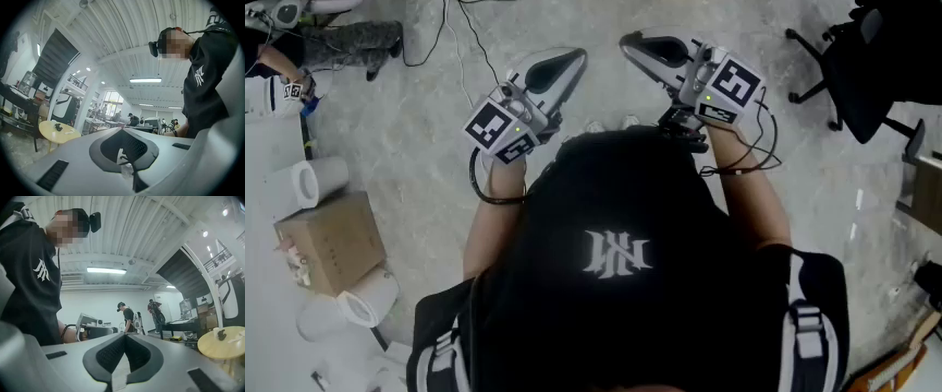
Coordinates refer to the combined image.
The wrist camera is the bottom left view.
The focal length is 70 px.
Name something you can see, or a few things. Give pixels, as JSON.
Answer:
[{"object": "round yellow table", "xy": [224, 343]}]

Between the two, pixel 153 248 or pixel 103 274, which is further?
pixel 103 274

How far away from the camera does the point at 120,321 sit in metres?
2.71

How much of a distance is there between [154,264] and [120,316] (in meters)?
2.43

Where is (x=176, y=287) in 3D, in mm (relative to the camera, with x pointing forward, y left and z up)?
(2568, -2442, 325)

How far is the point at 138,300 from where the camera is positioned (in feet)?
10.96

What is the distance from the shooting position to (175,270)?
211.3 cm

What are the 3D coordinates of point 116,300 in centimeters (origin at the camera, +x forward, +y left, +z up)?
(305.2, 28.5, -28.2)

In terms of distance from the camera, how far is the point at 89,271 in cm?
180.5

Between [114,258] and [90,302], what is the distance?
197.1cm

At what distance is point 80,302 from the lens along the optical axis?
2601 millimetres

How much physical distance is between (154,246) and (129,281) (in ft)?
6.29

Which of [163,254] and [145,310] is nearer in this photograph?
[163,254]

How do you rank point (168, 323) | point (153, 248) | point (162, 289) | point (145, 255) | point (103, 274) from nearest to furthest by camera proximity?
point (168, 323) → point (153, 248) → point (145, 255) → point (103, 274) → point (162, 289)

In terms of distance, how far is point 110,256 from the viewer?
179.4cm

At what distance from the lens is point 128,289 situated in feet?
11.06

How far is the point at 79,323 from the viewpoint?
0.19m

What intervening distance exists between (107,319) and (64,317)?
1840mm
